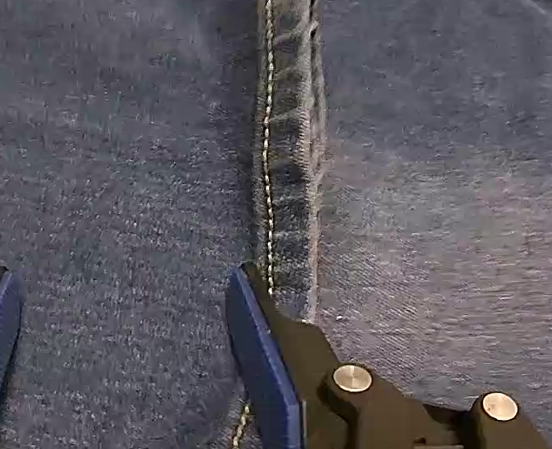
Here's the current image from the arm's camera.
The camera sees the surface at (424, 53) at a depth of 16.9 centimetres.
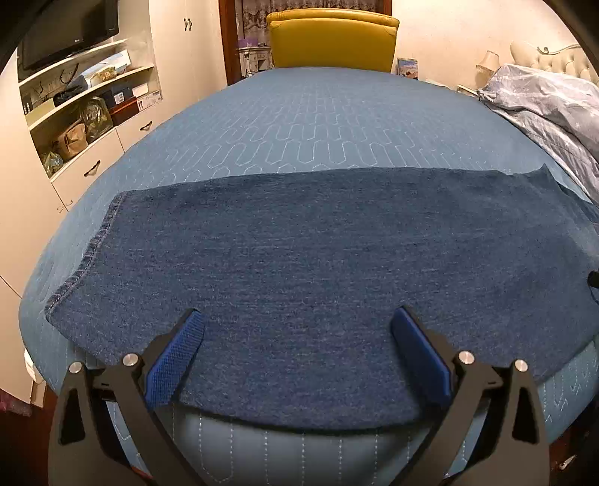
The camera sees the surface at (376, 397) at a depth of 8.7 centimetres.
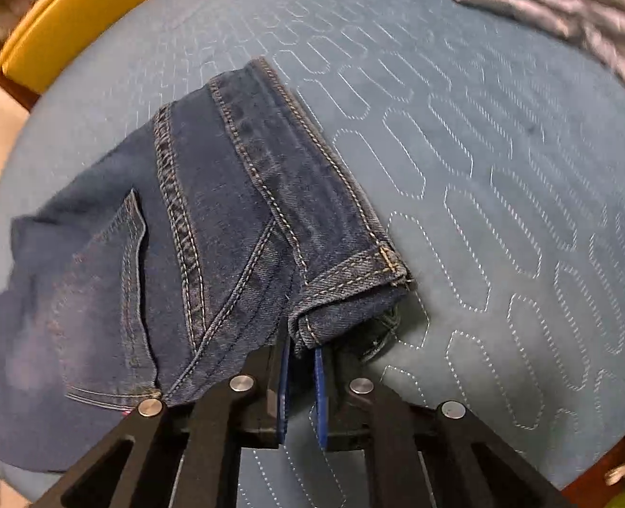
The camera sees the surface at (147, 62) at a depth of 35.5 centimetres.
